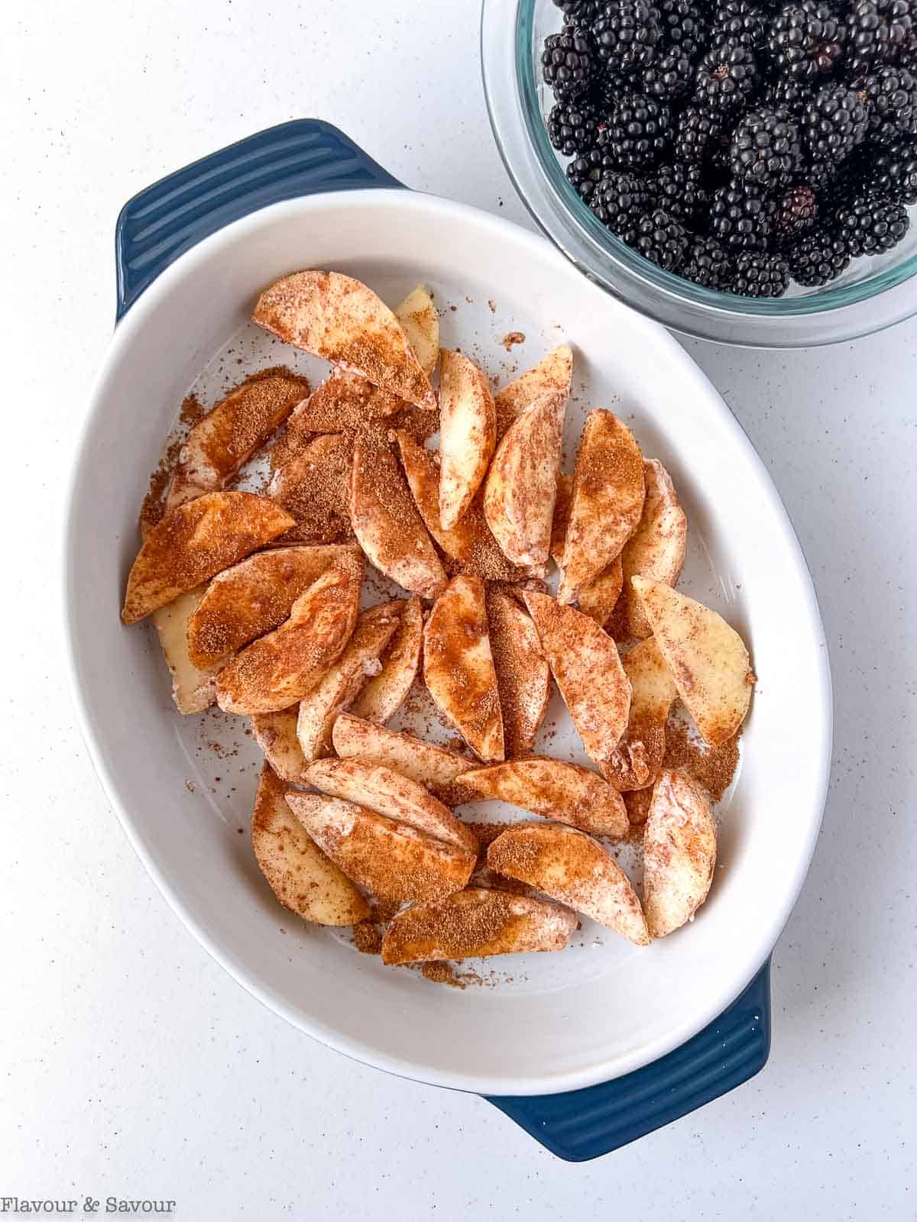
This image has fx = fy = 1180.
1. What is the depth value of the blackberry seen at (766, 147), in centimetres? Reply in plain English.
The blackberry seen at (766, 147) sits about 34.4 cm away.
2. How far does the apple wedge seen at (602, 501) lie from the point of view of this shot, in centimetres? Reply in plain English.
It's roughly 40.6 cm from the lens.
3. From the image, estimate how long the apple wedge seen at (602, 501) really is. (in centimetres) Reply in plain English.
It measures roughly 6.5 cm.
